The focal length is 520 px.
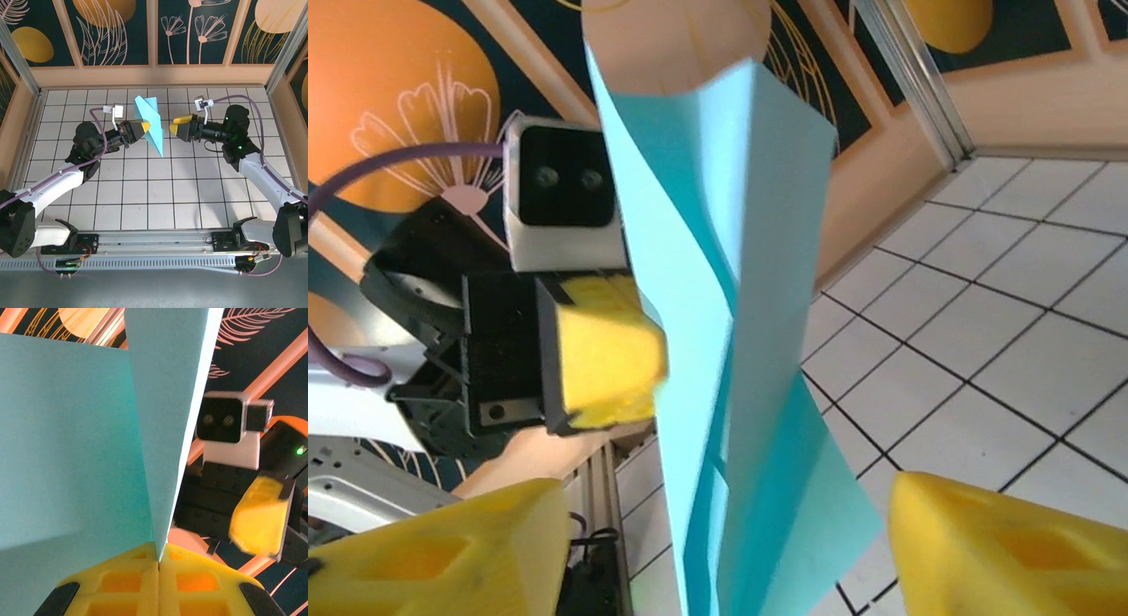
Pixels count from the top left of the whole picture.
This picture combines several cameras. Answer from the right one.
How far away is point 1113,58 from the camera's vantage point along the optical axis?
0.521 metres

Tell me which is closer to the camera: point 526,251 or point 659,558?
point 526,251

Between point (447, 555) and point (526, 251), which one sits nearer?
point (447, 555)

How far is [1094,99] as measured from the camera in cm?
56.7

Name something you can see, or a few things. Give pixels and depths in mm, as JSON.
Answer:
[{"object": "plane", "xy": [729, 293], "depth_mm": 118}]

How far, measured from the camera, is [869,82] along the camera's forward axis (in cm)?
77.1

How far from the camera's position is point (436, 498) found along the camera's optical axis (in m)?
0.464

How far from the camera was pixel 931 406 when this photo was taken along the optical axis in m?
0.480

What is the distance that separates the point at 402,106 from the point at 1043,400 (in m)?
0.756

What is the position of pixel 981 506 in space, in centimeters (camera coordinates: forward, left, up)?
(7.5, -3.8, -2.9)

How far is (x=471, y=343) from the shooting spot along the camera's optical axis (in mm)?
196

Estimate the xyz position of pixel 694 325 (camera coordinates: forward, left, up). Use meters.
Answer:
(0.132, 0.006, -0.004)

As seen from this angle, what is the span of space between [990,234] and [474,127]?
0.648 m

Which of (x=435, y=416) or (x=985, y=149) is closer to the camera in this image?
(x=435, y=416)

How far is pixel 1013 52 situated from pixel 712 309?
0.680 meters

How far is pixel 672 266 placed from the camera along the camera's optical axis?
0.440 ft

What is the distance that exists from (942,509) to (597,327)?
108 millimetres

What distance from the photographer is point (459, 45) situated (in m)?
0.629
